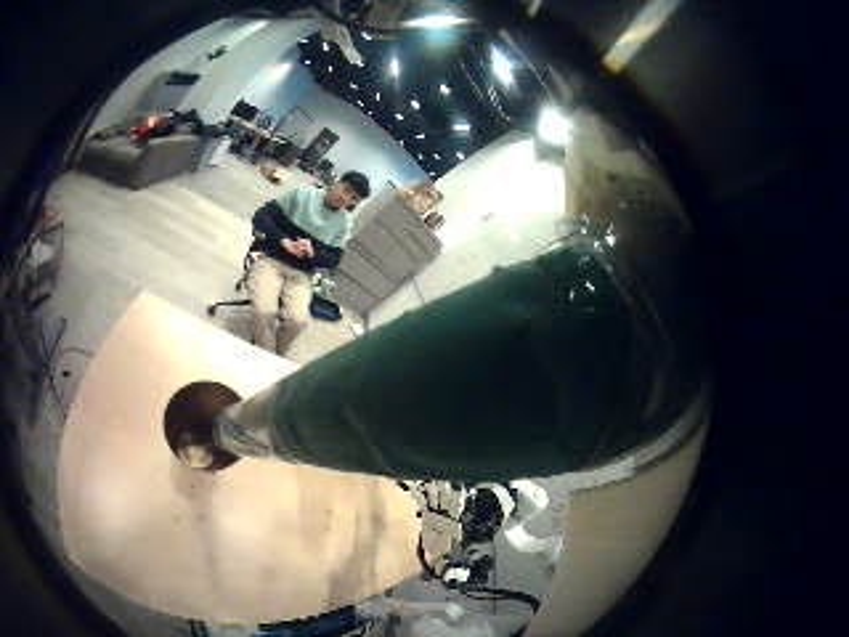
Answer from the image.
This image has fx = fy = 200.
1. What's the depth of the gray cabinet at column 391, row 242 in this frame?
Depth: 75.5 inches.
